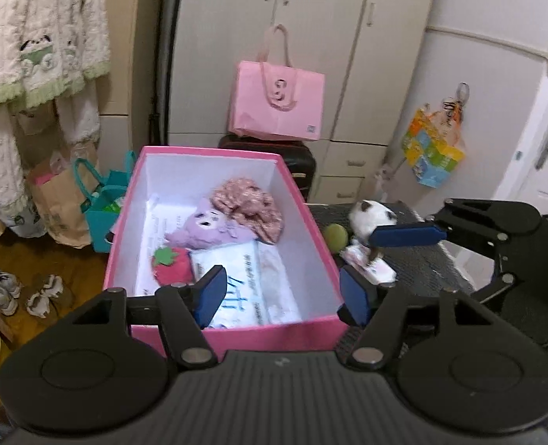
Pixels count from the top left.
Which is the more faraway one, pixel (256, 276) or pixel (84, 47)?
A. pixel (256, 276)
B. pixel (84, 47)

B. pixel (84, 47)

How far is it from pixel (84, 47) over to pixel (34, 208)?
A. 60.8cm
B. 133.4cm

A. 60.8cm

What's the distance to pixel (178, 333) from the camera position?
A. 3.7cm
B. 6.7cm

B. 6.7cm

Pixel (178, 333) and pixel (479, 232): distance?
A. 11.0cm
B. 18.6cm

B. 18.6cm

